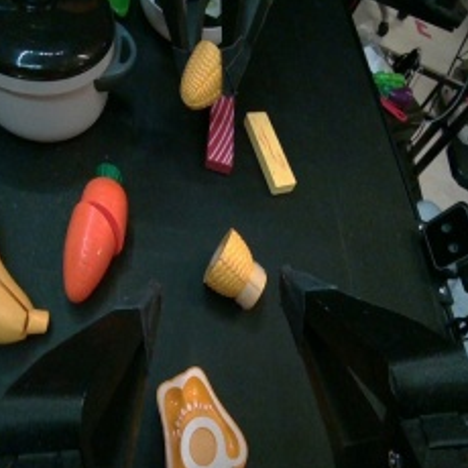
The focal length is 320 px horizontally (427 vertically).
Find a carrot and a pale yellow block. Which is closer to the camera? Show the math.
Carrot: pixel (96, 228), depth ≈ 21.0 cm
Pale yellow block: pixel (275, 167), depth ≈ 30.5 cm
Compare the depths: 21.0 < 30.5
Answer: carrot
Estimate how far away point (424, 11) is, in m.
0.587
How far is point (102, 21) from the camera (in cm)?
25.0
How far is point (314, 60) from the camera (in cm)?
41.9
